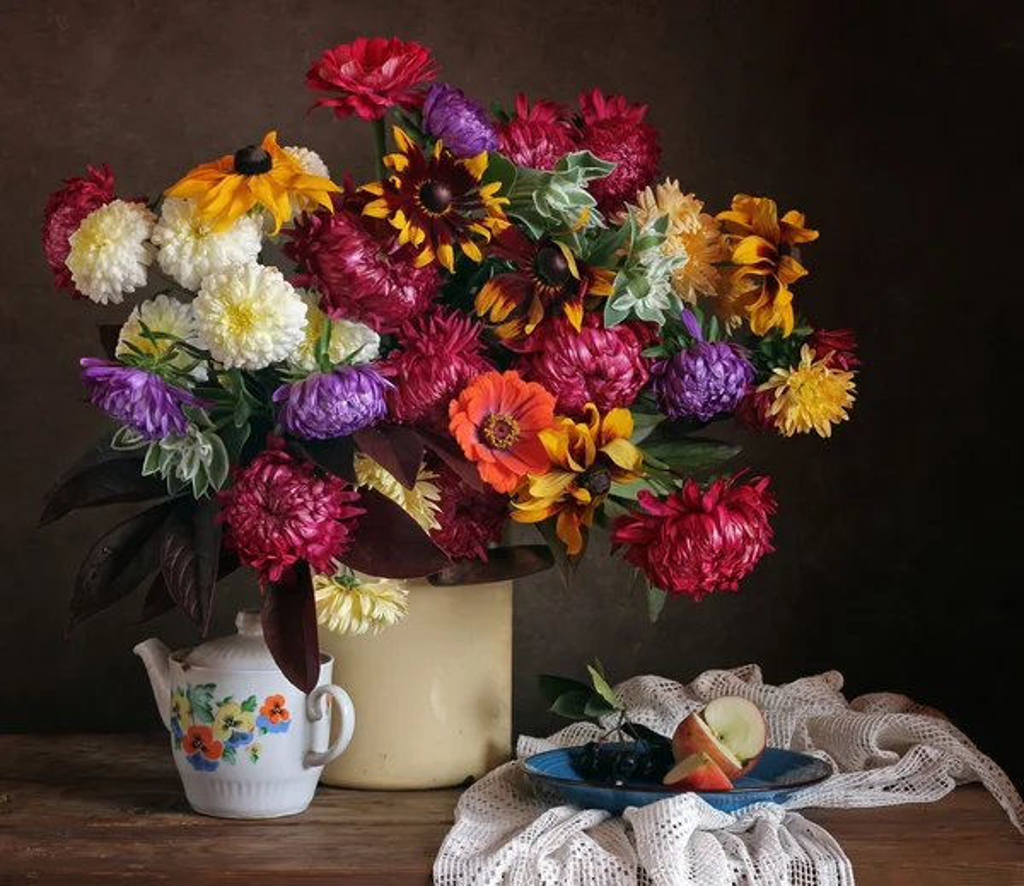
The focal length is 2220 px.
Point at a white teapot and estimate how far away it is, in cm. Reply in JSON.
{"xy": [244, 724], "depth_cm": 153.0}
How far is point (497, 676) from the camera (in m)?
1.66
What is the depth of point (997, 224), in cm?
200.3
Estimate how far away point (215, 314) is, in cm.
142.0
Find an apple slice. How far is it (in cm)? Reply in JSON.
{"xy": [738, 728], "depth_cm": 158.3}
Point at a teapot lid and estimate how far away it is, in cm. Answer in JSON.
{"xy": [236, 649], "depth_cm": 155.2}
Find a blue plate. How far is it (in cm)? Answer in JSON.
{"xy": [639, 792], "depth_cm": 149.9}
